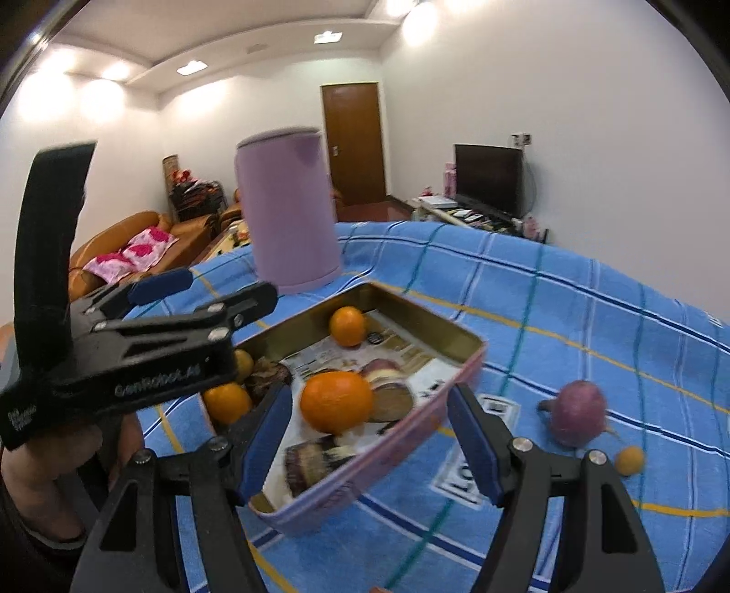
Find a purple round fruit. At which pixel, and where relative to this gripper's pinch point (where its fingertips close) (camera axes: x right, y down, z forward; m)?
(576,412), offset (0.139, 0.030, 0.011)

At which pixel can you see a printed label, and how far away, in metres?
[466, 483], 0.153 metres

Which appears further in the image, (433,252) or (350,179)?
(350,179)

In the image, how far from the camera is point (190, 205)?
3.13 m

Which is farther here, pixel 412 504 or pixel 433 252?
pixel 433 252

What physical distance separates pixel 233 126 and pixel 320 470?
15.309 feet

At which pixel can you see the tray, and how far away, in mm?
(365, 465), 140 mm

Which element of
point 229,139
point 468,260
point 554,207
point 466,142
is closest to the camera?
point 468,260

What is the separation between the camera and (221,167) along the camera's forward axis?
344.0cm

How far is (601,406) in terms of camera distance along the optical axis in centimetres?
13.5

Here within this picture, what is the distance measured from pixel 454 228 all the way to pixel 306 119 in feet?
14.03

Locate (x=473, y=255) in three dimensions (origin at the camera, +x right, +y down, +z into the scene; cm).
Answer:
(14.1, -7.8, 34.9)

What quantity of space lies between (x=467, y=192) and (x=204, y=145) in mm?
3872

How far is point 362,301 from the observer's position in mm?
304

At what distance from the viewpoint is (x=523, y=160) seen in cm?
128.8

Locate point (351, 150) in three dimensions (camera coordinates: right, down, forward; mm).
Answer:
(-267, -2538, 3821)

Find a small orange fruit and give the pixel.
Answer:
(630, 461)

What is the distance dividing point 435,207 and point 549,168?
1012 mm

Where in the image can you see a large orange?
(335, 401)

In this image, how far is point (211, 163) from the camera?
335.5cm

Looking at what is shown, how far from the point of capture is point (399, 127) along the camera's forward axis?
125.99 inches

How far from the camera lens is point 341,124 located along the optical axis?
140.25 inches
